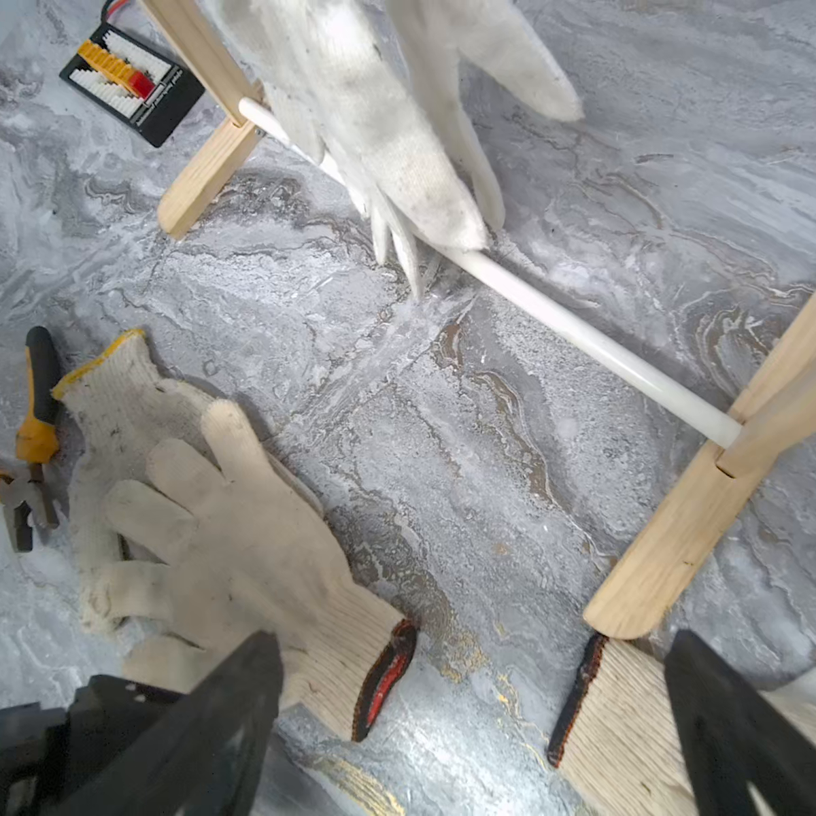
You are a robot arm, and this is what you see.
**Question:** Which side is the yellow-cuffed glove at <117, 396> on compared to the red-black cuff at <385, 679> in the image, right or left?
**Answer:** left

**Question:** Relative to where the yellow-cuffed glove at <117, 396> is in the frame, is the red-black cuff at <385, 679> up or down?
**Answer:** down

**Question:** Would the gripper's fingertips pass the red-black cuff at <385, 679> on a forward move of 50 mm? Reply YES or NO.
**Answer:** NO

**Question:** Would 130 mm of travel straight ahead put the fingertips short of the yellow-cuffed glove at <117, 396>? Reply YES or NO.
**Answer:** YES

